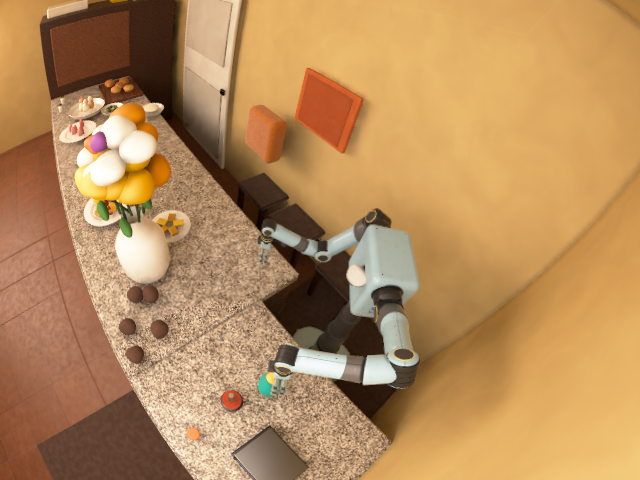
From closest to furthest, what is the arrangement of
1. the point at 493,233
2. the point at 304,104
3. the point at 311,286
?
the point at 493,233 → the point at 304,104 → the point at 311,286

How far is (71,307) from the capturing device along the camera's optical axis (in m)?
2.041

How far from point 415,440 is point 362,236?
967 mm

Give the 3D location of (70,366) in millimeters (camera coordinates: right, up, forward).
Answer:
(-2050, -1039, 1737)

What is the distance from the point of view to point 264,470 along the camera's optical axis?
3.373ft

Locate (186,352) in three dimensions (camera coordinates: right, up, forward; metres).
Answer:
(-0.671, -0.566, 1.351)

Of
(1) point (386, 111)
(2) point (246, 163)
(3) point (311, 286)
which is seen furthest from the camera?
(2) point (246, 163)

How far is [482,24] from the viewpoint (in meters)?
1.094

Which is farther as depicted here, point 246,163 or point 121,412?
point 246,163

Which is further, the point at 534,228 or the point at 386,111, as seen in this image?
the point at 386,111

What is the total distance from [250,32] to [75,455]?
3839mm

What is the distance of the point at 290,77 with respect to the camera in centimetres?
221.3

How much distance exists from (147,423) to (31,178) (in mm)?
3589

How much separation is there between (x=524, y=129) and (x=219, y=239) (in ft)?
6.116

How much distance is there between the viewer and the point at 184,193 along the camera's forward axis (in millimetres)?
2020

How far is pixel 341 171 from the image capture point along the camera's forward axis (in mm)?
2280

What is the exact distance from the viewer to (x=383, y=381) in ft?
2.380

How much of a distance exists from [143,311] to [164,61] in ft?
12.140

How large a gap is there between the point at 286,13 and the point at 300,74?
1.791 feet

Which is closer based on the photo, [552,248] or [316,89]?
[552,248]

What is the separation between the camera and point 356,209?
2.338 m

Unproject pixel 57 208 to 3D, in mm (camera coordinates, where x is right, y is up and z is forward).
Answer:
(-3082, 370, 2604)

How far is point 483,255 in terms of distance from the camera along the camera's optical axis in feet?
5.529
